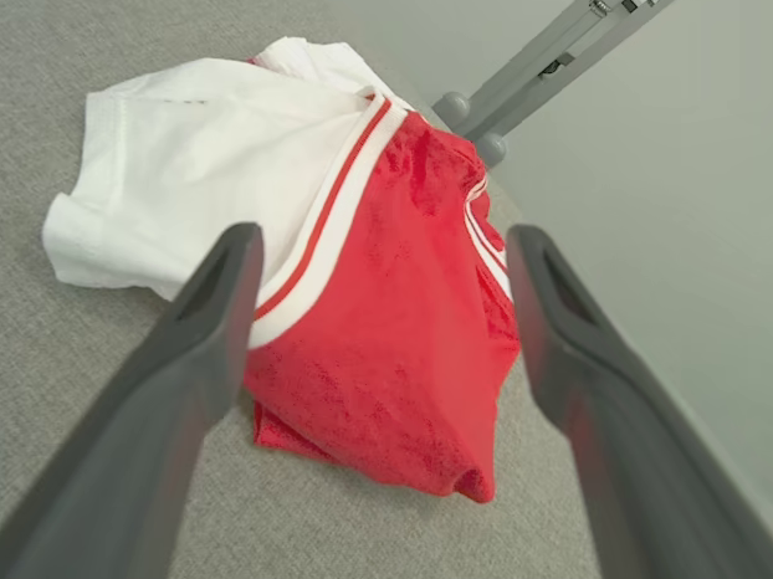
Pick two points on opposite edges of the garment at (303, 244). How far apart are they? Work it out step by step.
Actual size ≈ 17.7 cm
Edge pixels: (111, 88), (495, 400)
Apparent size = √((495 − 111)² + (400 − 88)²) = 495 px
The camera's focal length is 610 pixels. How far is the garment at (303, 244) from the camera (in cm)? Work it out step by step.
Depth = focal length × actual size / apparent size = 610 × 17.7 / 495 = 21.8 cm
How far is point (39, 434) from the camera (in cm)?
16.9
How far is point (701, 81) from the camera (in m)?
0.59
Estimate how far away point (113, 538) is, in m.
0.06
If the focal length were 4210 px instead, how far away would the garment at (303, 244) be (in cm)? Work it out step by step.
Depth = focal length × actual size / apparent size = 4210 × 17.7 / 495 = 150.5 cm
